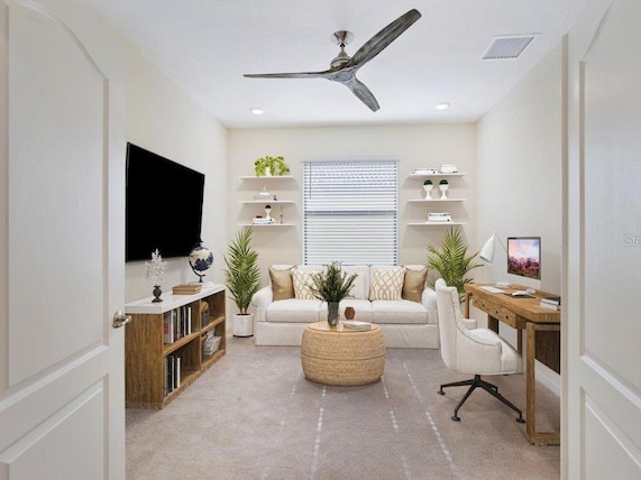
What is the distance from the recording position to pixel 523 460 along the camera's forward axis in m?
2.22

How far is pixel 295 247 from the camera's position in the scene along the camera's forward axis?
223 inches

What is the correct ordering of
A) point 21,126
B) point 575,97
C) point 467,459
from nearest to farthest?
point 21,126
point 575,97
point 467,459

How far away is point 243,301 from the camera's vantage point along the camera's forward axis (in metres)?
5.17

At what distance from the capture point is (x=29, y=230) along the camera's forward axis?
1.04 meters

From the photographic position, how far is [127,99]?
10.3 ft

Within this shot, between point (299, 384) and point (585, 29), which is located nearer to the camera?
point (585, 29)

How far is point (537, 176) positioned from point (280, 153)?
333 centimetres

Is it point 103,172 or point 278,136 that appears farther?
point 278,136

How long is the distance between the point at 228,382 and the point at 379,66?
121 inches

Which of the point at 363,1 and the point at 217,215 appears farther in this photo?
the point at 217,215

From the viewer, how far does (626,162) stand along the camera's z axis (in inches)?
36.7

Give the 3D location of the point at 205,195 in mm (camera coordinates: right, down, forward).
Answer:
(-1364, -530, 4874)

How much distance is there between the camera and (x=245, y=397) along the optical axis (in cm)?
317

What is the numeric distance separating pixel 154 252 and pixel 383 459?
2.44 metres

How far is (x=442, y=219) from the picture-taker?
5.24 metres

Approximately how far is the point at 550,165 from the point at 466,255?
2.29 meters

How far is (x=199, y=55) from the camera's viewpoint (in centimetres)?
340

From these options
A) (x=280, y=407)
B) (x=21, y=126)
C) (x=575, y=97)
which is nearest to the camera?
(x=21, y=126)

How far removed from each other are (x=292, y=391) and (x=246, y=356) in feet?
3.91

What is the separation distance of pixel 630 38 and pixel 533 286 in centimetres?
308

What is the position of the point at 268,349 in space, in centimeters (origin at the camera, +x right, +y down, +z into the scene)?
(-57, 122, 455)

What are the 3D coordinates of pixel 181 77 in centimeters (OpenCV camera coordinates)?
(-132, -154, 388)
